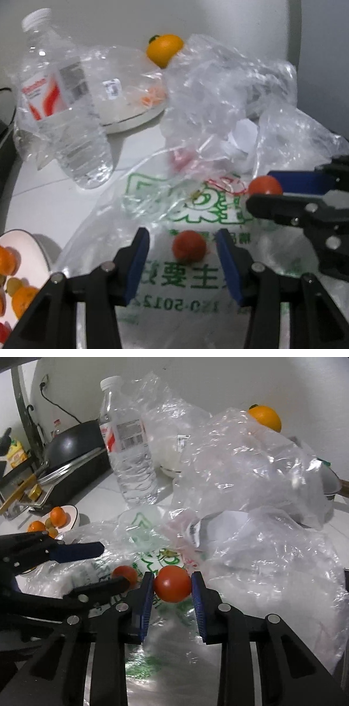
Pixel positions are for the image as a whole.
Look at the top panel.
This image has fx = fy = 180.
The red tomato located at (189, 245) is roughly 27 mm across.
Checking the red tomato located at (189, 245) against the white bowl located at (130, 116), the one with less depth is the red tomato.
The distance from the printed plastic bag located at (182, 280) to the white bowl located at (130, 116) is 227 mm.
